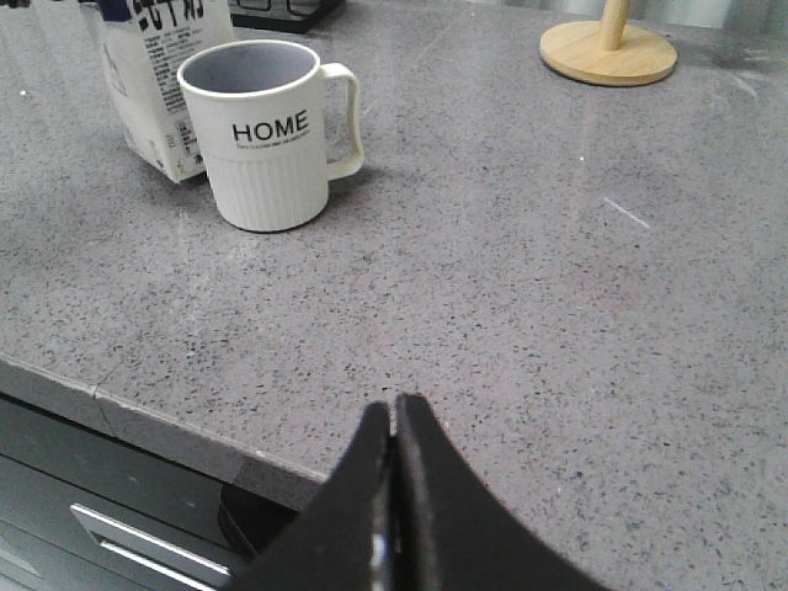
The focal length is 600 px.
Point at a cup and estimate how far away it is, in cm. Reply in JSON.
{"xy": [244, 132], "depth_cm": 34.2}
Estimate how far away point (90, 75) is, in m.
0.58
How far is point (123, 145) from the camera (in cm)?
48.2
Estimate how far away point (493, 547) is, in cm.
6.7
